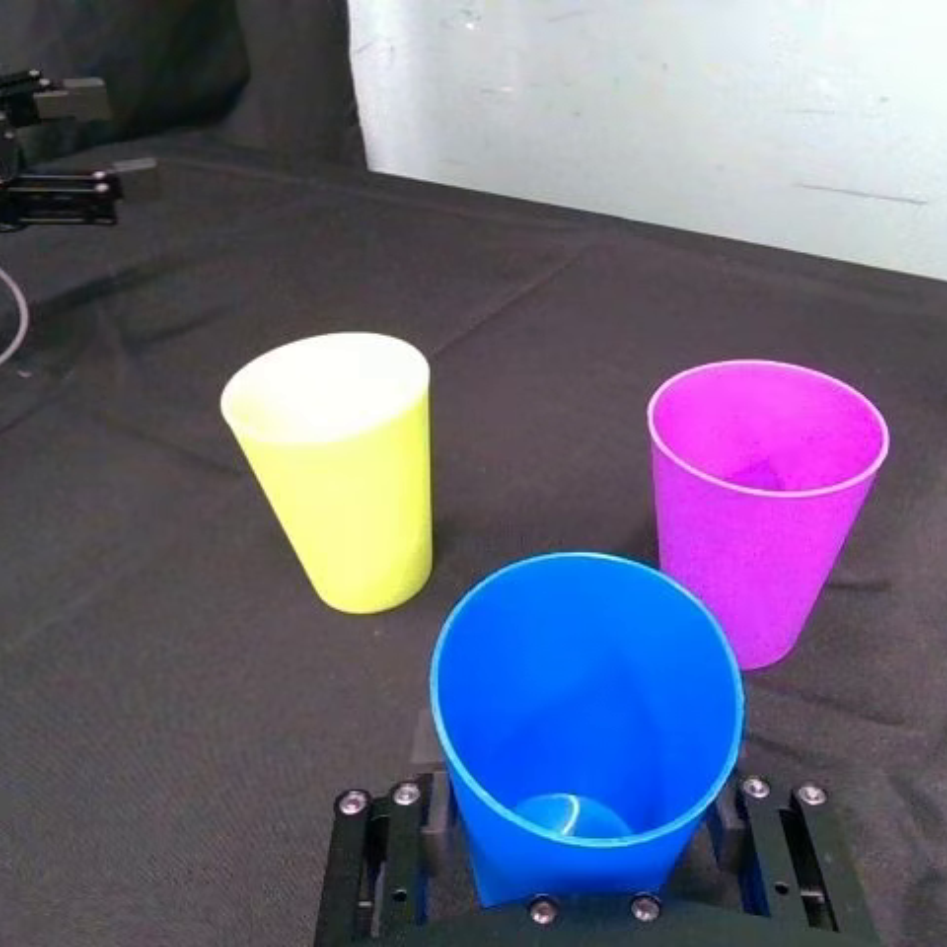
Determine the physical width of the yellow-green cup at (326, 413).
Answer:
Around 5.5 centimetres.
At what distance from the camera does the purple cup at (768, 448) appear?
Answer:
Around 25.0 centimetres.
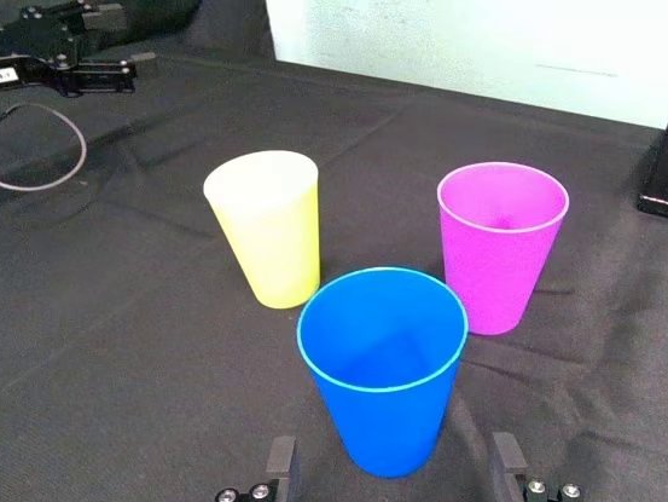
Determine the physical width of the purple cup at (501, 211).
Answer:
Around 5.4 centimetres.
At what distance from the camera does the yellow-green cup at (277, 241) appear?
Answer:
Around 26.3 centimetres.
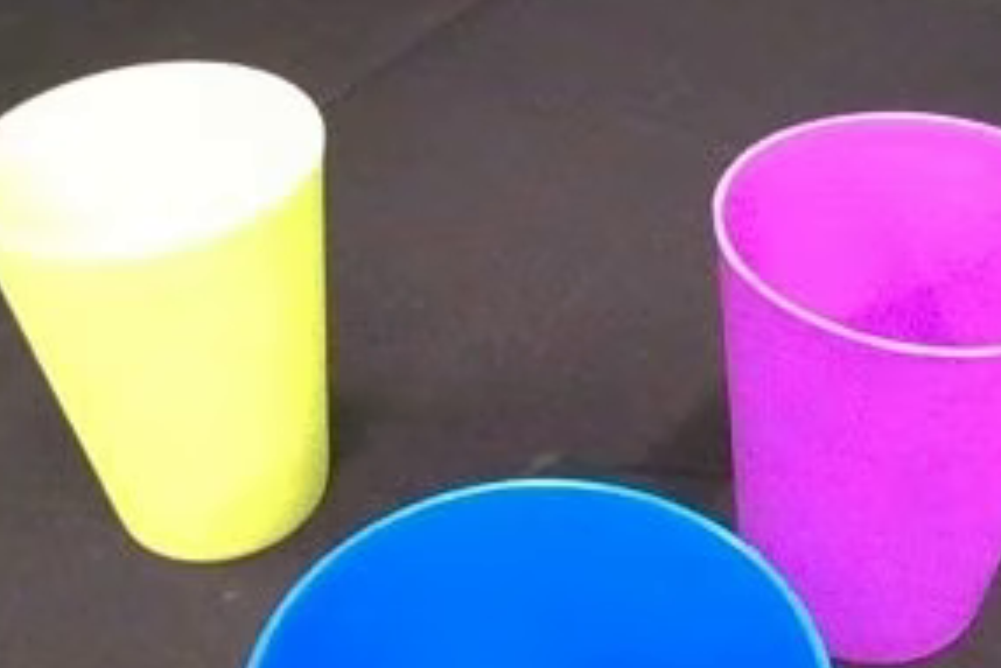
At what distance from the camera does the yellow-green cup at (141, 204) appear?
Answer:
Around 27.1 centimetres.
